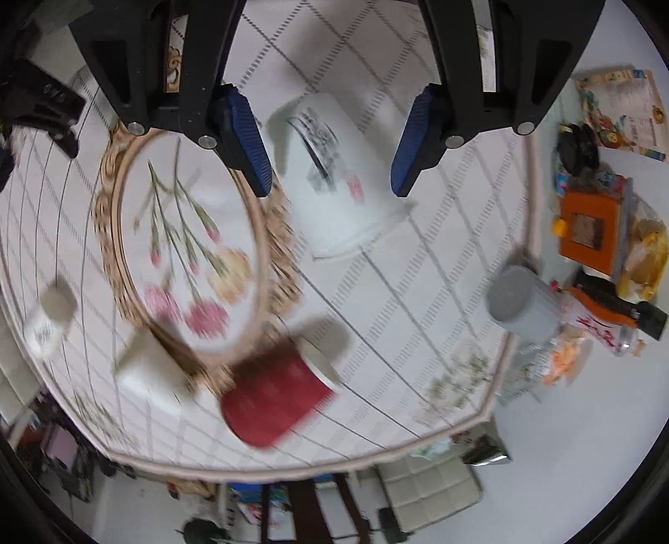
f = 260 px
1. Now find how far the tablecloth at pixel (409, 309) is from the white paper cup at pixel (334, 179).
Straight line: 0.185 m.
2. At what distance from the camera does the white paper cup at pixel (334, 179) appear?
I'd say 0.143 m.
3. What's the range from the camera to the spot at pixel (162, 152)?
About 0.179 m.
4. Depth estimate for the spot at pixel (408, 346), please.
The depth is 0.290 m.
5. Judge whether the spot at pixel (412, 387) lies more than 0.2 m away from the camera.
yes
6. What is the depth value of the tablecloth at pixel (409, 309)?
About 0.273 m from the camera.
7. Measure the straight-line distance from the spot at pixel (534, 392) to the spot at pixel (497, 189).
Just about 0.474 m.
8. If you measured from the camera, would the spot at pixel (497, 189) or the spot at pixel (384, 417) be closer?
The spot at pixel (497, 189) sits closer.
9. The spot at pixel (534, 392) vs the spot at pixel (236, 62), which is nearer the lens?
The spot at pixel (236, 62), I think.
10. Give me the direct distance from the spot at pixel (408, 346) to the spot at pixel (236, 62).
Roughly 0.355 m.
